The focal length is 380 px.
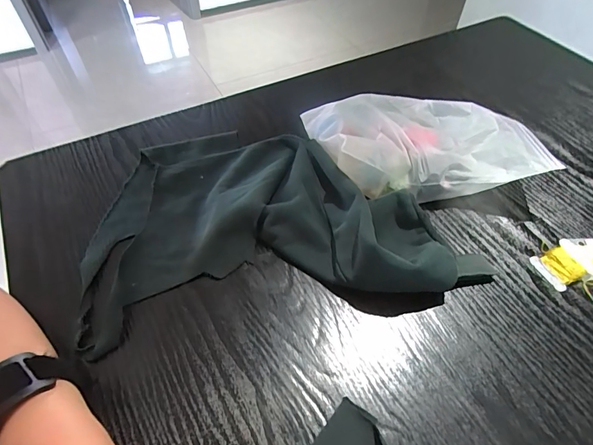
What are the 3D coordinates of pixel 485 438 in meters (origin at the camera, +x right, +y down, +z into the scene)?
(0.131, 0.150, 0.263)

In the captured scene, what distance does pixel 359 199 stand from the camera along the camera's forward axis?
0.332 metres

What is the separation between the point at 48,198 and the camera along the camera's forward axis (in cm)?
39.0

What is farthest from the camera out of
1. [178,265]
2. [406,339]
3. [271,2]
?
[271,2]

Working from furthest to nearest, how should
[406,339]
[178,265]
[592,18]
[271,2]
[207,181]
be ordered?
[271,2] → [592,18] → [207,181] → [178,265] → [406,339]

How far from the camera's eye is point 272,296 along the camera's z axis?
0.325 m

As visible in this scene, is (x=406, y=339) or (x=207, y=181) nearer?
(x=406, y=339)

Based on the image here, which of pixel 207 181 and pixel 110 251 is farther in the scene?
pixel 207 181

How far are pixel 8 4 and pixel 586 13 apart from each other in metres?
2.596

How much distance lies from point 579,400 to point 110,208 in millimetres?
434

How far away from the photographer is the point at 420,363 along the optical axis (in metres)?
0.294

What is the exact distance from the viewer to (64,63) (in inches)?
89.86

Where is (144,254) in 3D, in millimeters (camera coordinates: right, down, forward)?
(-139, 29, 346)

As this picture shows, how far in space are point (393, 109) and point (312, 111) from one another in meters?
0.093

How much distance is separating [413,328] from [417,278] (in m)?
0.045

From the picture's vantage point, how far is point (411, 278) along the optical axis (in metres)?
0.298

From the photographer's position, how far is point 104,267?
1.104 feet

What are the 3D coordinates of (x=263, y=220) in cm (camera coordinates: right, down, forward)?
(-3.0, -0.2, 34.5)

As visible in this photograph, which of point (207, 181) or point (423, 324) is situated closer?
point (423, 324)

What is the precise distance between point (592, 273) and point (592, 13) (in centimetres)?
150.1

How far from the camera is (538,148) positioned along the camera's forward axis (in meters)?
0.368

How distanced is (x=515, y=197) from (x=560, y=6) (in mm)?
1409

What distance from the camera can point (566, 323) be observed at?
31.3cm
